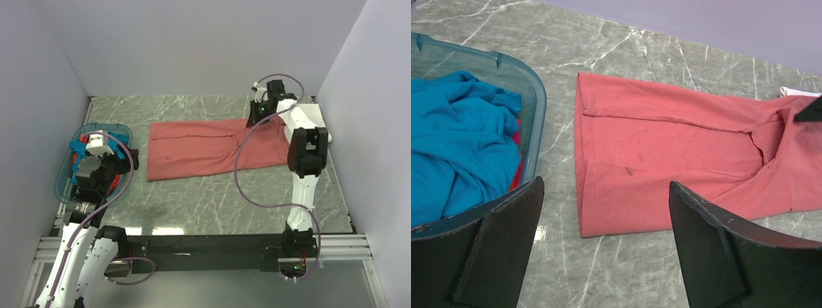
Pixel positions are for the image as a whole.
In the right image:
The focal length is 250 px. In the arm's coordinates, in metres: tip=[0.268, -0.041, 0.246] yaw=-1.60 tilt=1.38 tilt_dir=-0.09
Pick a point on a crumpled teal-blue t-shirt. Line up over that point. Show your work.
Crumpled teal-blue t-shirt: at (456, 142)
Spot straight below the gripper: (561, 243)
Error right in the image ≈ -0.128 m
Error up in the image ≈ 0.076 m
Image right, in the arm's axes = (cos(yaw), sin(yaw)) = (cos(-1.60), sin(-1.60)) = (-0.029, -1.000)
Image up, in the arm's axes = (-sin(yaw), cos(yaw)) = (1.000, -0.029)
Move = error right × image right + error up × image up = -0.128 × (-0.029, -1.000) + 0.076 × (1.000, -0.029) = (0.080, 0.126) m
Target = tip + move = (0.268, -0.041) + (0.080, 0.126) = (0.348, 0.085) m
Length of the move = √(0.080² + 0.126²) = 0.149 m
Lined up before moving (within 0.02 m)? 0.149 ≥ 0.02, so no
